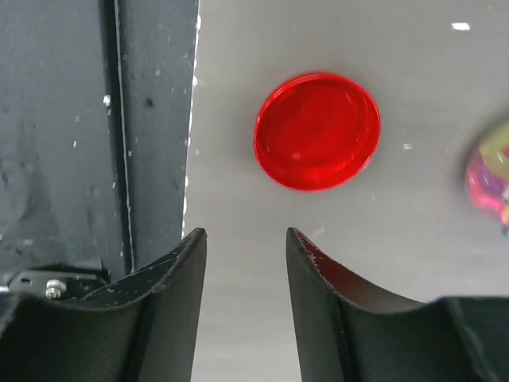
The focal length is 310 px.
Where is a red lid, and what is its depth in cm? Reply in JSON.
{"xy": [316, 131], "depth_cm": 16.5}
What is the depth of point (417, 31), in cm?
14.0
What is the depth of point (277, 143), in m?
0.168
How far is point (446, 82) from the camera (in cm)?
15.4
